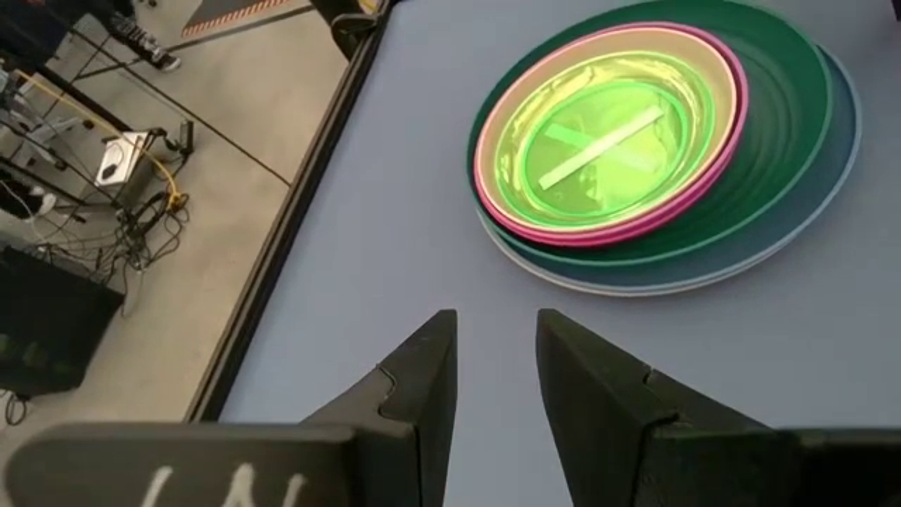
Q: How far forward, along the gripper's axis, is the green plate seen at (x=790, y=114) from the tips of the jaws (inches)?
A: 8.2 in
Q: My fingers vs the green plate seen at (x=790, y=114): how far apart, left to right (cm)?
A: right by 20.5 cm
